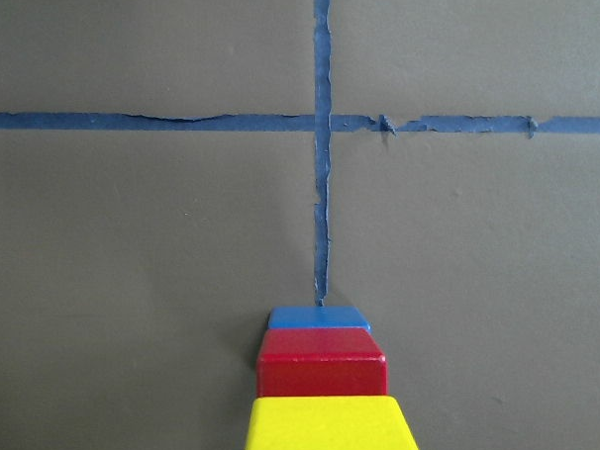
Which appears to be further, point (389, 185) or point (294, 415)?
point (389, 185)

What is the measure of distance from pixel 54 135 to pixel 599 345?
1.145 ft

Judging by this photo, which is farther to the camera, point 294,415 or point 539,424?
point 539,424

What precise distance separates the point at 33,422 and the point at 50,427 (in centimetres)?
1.0

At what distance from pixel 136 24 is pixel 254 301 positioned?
17.7 centimetres

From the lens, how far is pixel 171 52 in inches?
10.61

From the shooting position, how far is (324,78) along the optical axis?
0.27 m

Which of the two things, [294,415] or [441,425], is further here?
[441,425]

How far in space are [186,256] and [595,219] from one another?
0.810 feet

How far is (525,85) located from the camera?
27.7 centimetres

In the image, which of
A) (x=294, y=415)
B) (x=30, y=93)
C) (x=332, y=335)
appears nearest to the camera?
(x=294, y=415)

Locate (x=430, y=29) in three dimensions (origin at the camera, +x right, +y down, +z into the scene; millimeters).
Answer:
(78, -117, 275)

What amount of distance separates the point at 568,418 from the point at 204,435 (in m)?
0.22

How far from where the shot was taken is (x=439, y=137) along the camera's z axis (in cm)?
27.5

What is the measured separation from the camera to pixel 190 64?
0.27m

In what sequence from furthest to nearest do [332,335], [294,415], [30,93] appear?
1. [30,93]
2. [332,335]
3. [294,415]

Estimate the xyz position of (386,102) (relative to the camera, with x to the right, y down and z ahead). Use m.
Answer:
(0.051, -0.073, 0.274)

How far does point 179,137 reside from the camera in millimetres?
270

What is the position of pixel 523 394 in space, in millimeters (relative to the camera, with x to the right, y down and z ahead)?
(135, 102, 278)

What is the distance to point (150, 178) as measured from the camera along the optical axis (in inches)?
10.60

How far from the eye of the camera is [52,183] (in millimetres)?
267

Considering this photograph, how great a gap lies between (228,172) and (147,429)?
15.9 cm

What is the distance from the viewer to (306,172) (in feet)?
0.89
